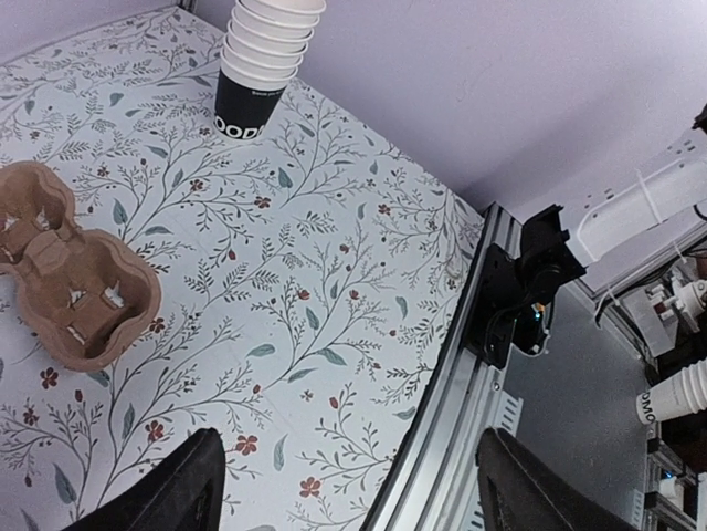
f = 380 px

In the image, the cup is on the left.
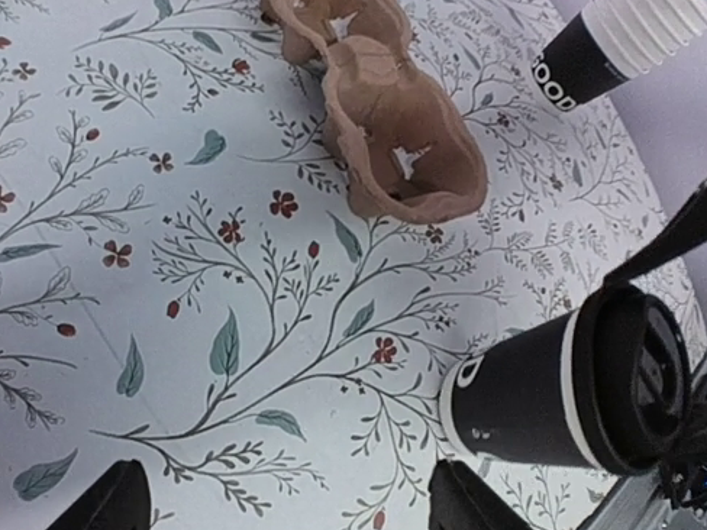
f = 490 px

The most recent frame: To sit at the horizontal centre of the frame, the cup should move left.
